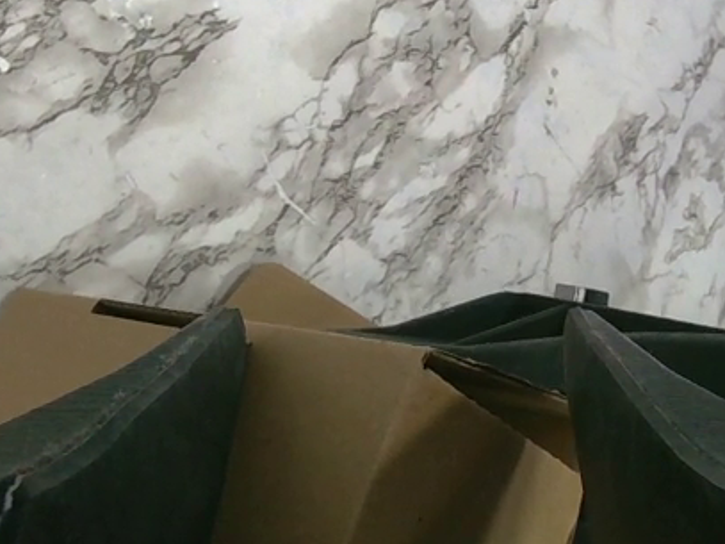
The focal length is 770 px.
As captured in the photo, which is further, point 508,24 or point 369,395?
point 508,24

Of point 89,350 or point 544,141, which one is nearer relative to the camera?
point 89,350

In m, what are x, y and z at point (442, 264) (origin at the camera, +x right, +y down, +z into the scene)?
(0.040, -0.004, 0.380)

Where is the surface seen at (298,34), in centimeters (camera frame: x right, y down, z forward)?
(-2.7, -10.1, 32.8)

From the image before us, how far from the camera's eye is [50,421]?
9.5 centimetres

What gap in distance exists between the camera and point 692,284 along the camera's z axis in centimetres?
53.4

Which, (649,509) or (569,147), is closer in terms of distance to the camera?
(649,509)

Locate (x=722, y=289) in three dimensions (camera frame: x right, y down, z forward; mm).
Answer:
(274, 14, 563)

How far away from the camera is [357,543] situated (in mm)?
119

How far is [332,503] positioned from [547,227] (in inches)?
13.14

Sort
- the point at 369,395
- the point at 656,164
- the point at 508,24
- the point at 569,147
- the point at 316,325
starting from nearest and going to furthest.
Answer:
the point at 369,395, the point at 316,325, the point at 508,24, the point at 569,147, the point at 656,164

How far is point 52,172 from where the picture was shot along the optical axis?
0.268m

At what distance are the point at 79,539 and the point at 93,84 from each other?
0.733ft

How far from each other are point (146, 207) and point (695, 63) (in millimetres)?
431

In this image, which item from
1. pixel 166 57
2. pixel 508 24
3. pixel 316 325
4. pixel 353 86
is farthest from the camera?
pixel 508 24

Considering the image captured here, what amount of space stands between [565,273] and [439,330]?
0.768 ft

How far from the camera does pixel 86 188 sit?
0.276 m

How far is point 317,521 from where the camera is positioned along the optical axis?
0.122 m

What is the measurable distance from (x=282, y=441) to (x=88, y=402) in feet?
0.133

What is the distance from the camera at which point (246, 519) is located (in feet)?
0.426

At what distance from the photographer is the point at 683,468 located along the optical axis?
0.076 metres

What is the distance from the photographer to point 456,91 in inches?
15.26
